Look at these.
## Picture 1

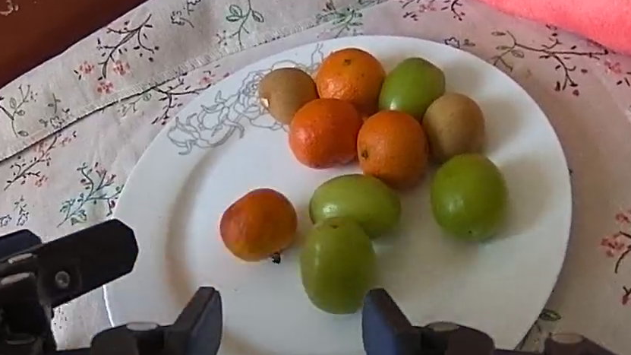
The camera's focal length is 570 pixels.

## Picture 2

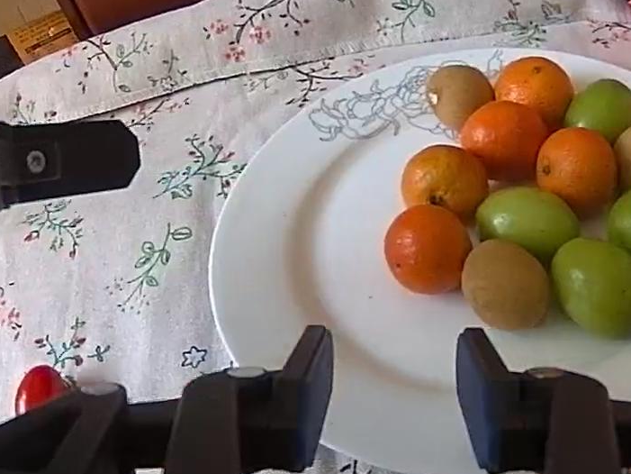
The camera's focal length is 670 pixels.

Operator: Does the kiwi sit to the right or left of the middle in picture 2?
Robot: Right
